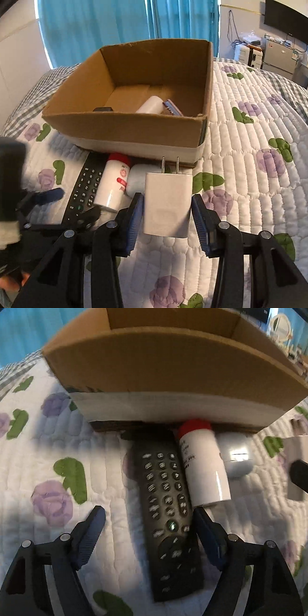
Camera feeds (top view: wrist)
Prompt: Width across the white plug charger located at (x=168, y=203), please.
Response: 36 mm

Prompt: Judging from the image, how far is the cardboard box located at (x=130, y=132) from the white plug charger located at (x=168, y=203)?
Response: 76 mm

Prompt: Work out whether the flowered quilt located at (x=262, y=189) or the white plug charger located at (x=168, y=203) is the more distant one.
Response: The flowered quilt

